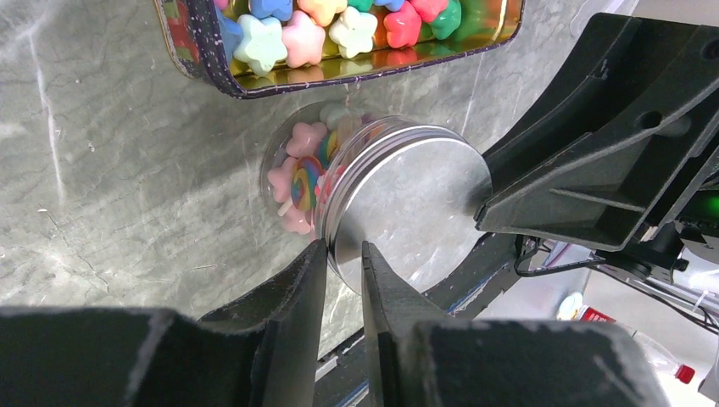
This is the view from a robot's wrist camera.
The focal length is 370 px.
What's the z-distance of the spot at 546,94 from the camera? Reply in plain English.
Close to 0.189 metres.

Roughly how far is the spot at 416,174 from the spot at 132,357 in the actual scene? Reply in plain English.
approx 0.128 metres

closer to camera: the spot at 220,127 or the spot at 464,267? Reply in plain English.
The spot at 220,127 is nearer the lens.

From the camera, how far is the spot at 132,357? Reply in plain English.
0.031 metres, roughly.

What's the depth to the spot at 601,239? Reply in plain English.
The camera is 0.180 metres from the spot at 601,239.

Let me know the depth of the spot at 416,174. Reply in plain English.
Close to 0.149 metres.

Could you estimate how far the spot at 396,225 is from the camera? Reply in plain English.
0.156 metres from the camera.

